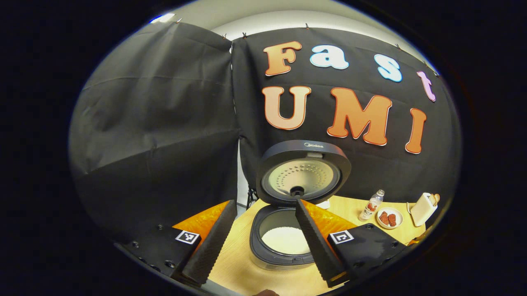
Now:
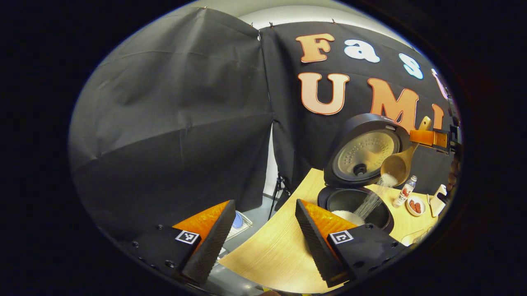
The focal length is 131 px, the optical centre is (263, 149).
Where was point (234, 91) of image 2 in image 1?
[197, 110]
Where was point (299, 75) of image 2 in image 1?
[263, 90]
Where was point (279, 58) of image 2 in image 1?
[246, 73]
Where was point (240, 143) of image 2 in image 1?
[204, 159]
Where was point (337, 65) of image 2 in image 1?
[301, 76]
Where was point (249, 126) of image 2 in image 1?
[212, 143]
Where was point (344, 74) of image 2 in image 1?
[306, 86]
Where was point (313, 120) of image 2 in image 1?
[277, 134]
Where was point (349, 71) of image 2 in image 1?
[312, 82]
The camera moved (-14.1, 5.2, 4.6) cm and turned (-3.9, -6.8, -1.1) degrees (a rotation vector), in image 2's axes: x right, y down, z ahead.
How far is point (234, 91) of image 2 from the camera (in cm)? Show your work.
In image 1: (197, 110)
Lens distortion: too large to triangulate
Depth by eye ≈ 63.7 cm
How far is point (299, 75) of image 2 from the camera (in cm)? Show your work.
In image 1: (263, 90)
Lens distortion: too large to triangulate
Depth by eye ≈ 74.7 cm
